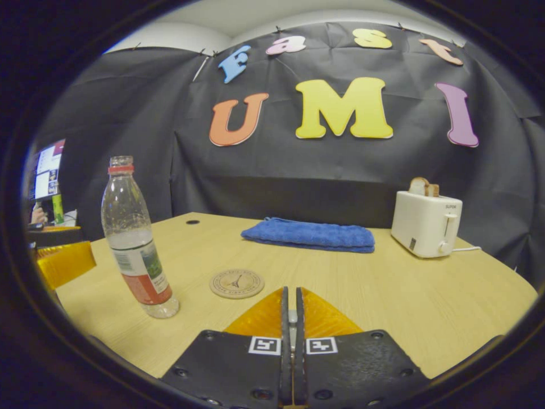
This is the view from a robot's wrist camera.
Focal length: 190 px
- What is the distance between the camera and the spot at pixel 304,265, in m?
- It's 0.345 m away.
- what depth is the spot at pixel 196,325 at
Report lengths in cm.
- Depth: 16.8 cm.
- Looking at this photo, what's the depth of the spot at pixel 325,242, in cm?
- Depth: 43.0 cm.
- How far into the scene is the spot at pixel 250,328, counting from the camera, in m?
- Maybe 0.080 m.
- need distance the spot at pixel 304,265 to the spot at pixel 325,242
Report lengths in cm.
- Estimated: 11.3 cm.
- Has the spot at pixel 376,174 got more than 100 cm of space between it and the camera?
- no
